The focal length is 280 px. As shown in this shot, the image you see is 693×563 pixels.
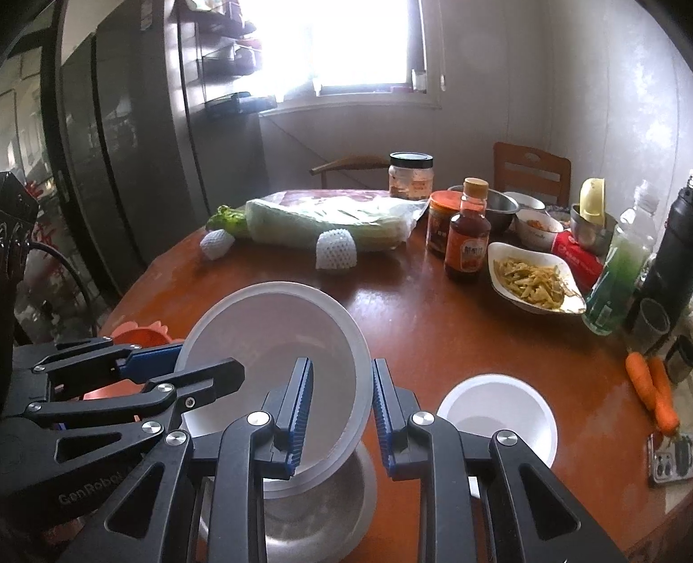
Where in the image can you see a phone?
(671, 454)

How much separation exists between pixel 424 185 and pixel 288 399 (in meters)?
0.544

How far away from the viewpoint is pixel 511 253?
0.411 meters

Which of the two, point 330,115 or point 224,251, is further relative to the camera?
point 330,115

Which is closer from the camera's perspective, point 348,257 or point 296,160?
point 348,257

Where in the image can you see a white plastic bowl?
(268,327)

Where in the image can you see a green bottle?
(618, 274)

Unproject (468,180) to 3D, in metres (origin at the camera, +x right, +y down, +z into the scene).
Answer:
(0.164, -0.137, 0.329)

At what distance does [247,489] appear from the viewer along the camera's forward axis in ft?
0.158

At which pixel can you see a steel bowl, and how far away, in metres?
[313,515], 0.160 metres

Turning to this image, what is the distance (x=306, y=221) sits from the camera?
432mm

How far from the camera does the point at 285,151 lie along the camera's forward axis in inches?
52.45

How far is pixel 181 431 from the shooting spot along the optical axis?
65mm

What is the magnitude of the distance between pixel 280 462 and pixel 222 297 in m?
0.376

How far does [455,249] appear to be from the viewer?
374mm

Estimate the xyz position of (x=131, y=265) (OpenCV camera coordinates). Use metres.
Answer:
(-1.133, -0.100, 1.134)

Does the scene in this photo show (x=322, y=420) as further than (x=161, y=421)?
Yes

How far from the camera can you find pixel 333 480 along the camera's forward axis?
0.185 m

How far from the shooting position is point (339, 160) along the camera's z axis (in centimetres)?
128.7

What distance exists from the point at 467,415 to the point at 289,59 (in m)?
1.570

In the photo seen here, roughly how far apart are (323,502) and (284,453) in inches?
6.47
